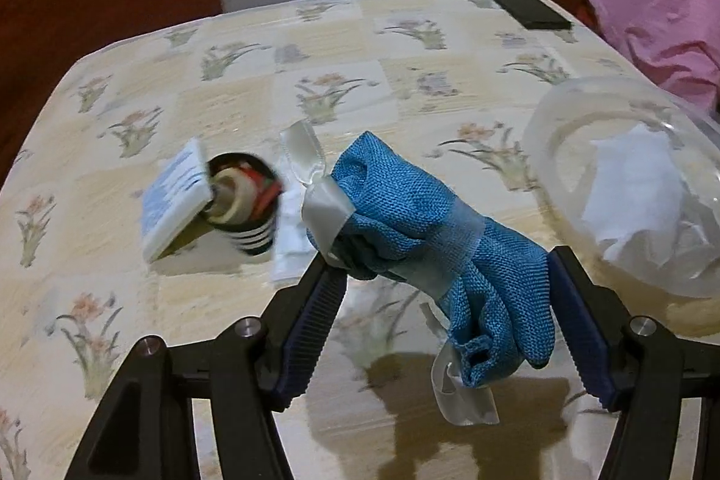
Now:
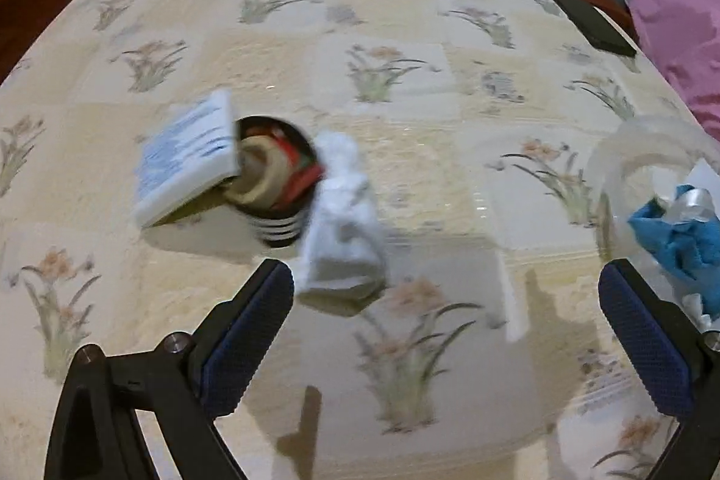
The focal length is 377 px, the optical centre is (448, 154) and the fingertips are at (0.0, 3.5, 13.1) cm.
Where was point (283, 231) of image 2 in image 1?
[258, 239]
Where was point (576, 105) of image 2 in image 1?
[510, 86]
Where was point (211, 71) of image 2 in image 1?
[185, 126]
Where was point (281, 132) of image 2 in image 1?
[247, 163]
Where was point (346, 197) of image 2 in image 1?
[301, 201]
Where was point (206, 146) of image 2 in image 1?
[186, 183]
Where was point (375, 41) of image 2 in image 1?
[320, 71]
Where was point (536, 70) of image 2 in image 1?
[469, 63]
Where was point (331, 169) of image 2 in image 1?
[289, 182]
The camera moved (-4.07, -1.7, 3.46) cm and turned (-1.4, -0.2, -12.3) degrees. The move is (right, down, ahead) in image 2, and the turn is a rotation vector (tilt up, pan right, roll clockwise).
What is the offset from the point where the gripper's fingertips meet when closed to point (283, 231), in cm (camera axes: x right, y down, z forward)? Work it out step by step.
Match in image 1: (258, 239)
Lens distortion: large, but it has little effect on this depth
With the camera's turn undone = (258, 239) rotated by (1.4, 0.2, 12.3) degrees = (248, 187)
Disparity in y = 187 - 231 = -44 px
Pixels from centre = 187 - 154 = 33 px
Depth = (focal length * move down - pixels from centre * move ahead) / disparity = (377 * (-1.7) - 33 * 3.46) / (-44) = (-640.9 - 114.18) / (-44) = -755.08 / (-44) = 17.2 cm
Right of the camera ≈ -8.2 cm
Down from the camera ≈ 3.8 cm
From the fingertips = (right, down, depth) - fingertips = (-8.2, 3.8, 17.2) - (0.0, 3.5, 13.1) = (-8.2, 0.3, 4.1) cm
Is that point where the fingertips would close? no
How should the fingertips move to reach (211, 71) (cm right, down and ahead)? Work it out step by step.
Match in image 1: (185, 126)
Lens distortion: too large to triangulate
Depth by eye ≈ 24.2 cm
Right of the camera ≈ -18.1 cm
Down from the camera ≈ -6.4 cm
From the fingertips = (right, down, depth) - fingertips = (-18.1, -6.4, 24.2) - (0.0, 3.5, 13.1) = (-18.1, -9.9, 11.1) cm
Is that point where the fingertips would close? no
